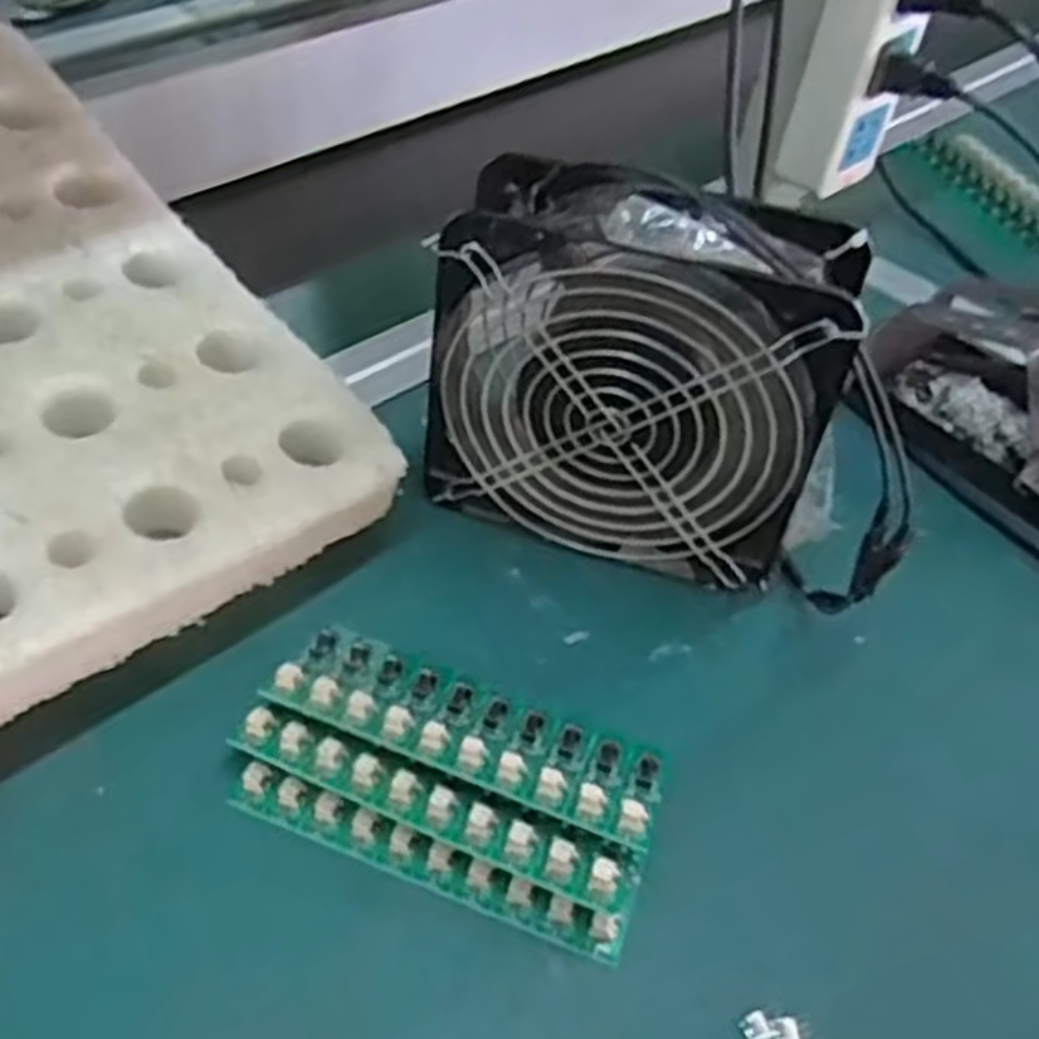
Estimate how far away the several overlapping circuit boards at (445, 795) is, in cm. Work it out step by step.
Edges: (238, 723), (640, 883)
Actual size ~ 14.9 cm
Size in the image = sqrt((640 - 238)**2 + (883 - 723)**2) = 433 px
Focal length ~ 1080 px
Distance from the camera = focal length * actual size / size in the image = 1080 * 14.9 / 433 = 37.2 cm
